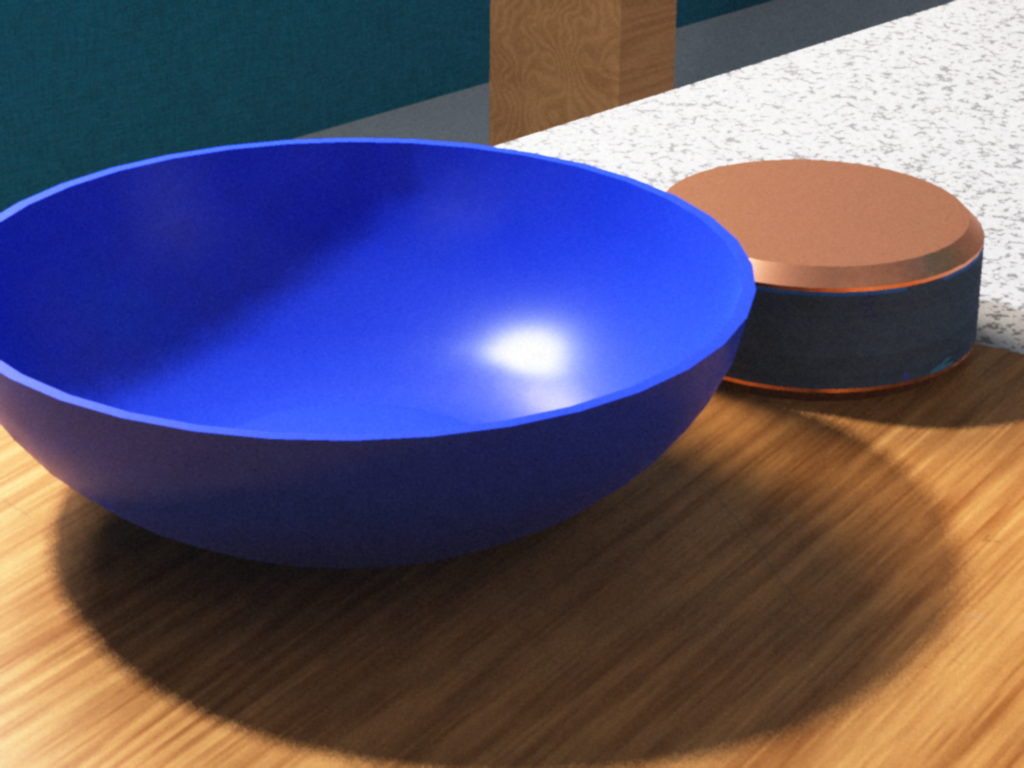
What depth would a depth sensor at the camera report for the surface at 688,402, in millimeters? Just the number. 563
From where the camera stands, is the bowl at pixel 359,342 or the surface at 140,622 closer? surface at 140,622
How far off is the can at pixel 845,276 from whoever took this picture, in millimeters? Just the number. 653
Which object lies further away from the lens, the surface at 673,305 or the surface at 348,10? surface at 348,10
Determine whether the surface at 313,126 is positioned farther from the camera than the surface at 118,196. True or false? true
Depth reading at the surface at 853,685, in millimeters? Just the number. 543
